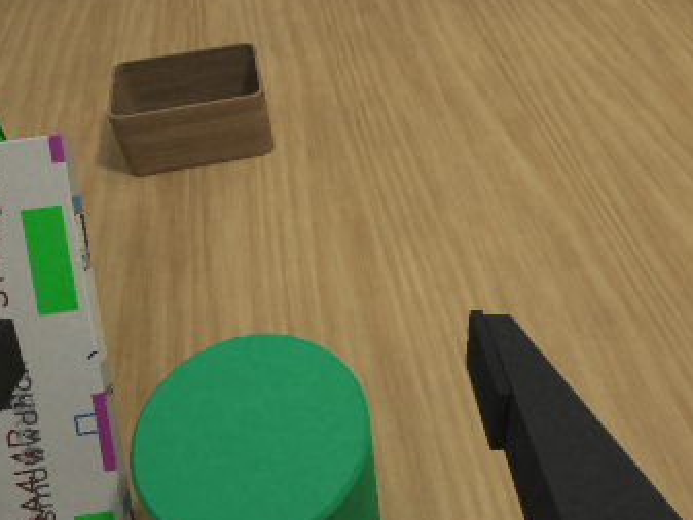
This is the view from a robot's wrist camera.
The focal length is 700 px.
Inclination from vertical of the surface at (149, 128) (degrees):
0 degrees
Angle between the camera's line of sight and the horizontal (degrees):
47 degrees
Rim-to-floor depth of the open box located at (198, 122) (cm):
2.9 cm
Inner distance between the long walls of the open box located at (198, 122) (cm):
4.2 cm
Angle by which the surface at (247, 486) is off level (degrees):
0 degrees
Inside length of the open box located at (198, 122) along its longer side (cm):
6.1 cm
